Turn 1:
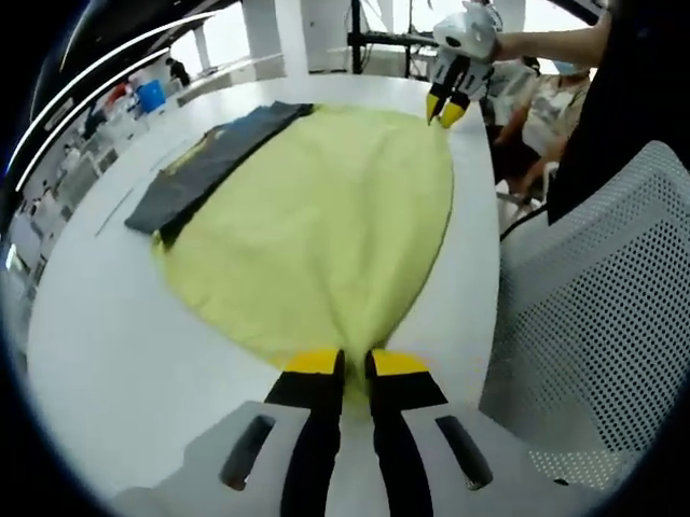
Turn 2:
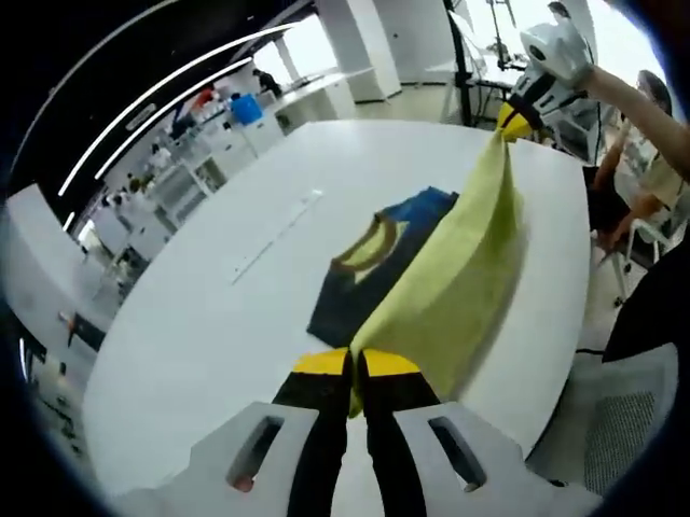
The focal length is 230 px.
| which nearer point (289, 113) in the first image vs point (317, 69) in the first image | point (289, 113) in the first image |
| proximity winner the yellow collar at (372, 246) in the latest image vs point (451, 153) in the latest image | yellow collar at (372, 246) in the latest image |
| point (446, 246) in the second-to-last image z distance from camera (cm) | 16.3 |
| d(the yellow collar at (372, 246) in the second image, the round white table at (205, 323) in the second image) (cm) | 37.6 |
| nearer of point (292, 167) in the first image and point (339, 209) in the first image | point (339, 209) in the first image |
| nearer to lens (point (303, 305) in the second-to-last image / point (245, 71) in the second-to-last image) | point (303, 305) in the second-to-last image |
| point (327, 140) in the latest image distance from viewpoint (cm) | 76.9 |
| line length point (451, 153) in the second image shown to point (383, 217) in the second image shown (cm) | 27.3 |
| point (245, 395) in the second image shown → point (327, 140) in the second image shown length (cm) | 80.8 |
